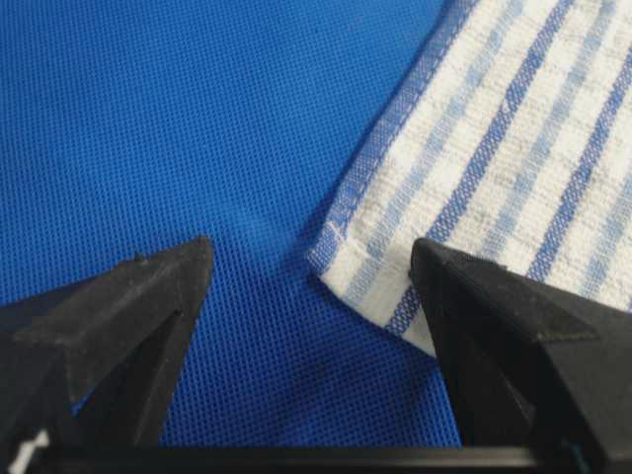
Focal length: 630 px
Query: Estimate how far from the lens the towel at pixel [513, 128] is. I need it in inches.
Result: Around 6.9 inches.
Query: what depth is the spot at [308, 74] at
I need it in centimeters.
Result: The depth is 18.0 centimeters.
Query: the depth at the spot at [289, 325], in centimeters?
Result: 16.1 centimeters from the camera.
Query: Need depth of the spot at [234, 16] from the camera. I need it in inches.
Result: Estimated at 7.4 inches.
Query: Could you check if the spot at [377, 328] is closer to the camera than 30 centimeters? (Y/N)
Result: Y.
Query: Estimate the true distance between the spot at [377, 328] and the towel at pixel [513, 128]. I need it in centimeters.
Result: Just about 6.8 centimeters.
